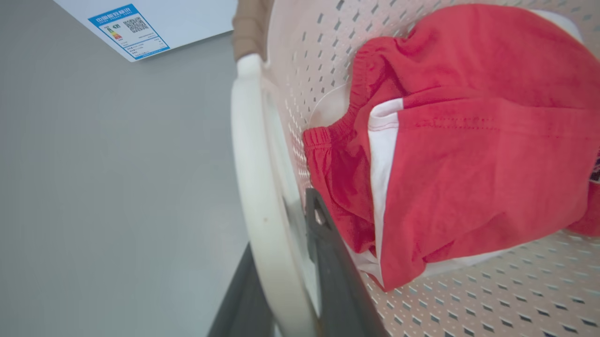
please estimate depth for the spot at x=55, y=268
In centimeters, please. 37.8 cm, roughly.
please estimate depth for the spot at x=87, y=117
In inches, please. Around 15.8 in.
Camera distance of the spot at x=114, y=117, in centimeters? I'd estimate 40.4 cm.
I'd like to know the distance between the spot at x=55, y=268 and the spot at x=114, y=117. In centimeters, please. Approximately 28.6 cm.
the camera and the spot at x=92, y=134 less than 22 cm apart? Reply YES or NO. NO
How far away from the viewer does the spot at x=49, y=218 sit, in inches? Roughly 15.2 in.
